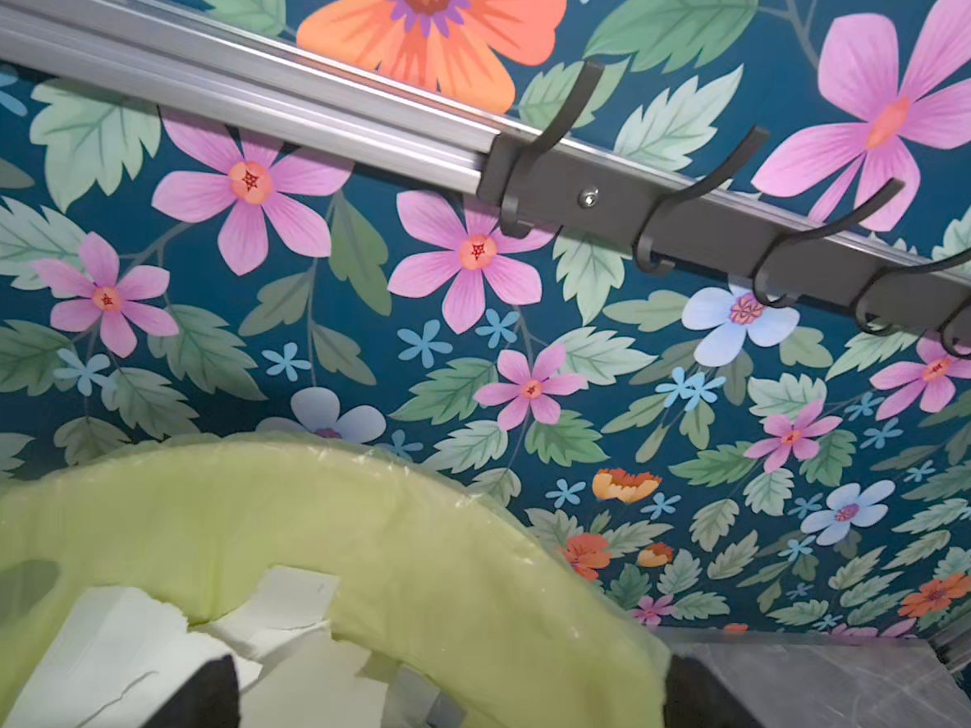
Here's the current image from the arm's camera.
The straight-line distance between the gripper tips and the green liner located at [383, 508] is 13.5 cm.
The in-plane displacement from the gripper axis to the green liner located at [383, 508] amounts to 3.2 cm to the left and 6.0 cm down.
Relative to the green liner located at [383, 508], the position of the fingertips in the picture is lower.
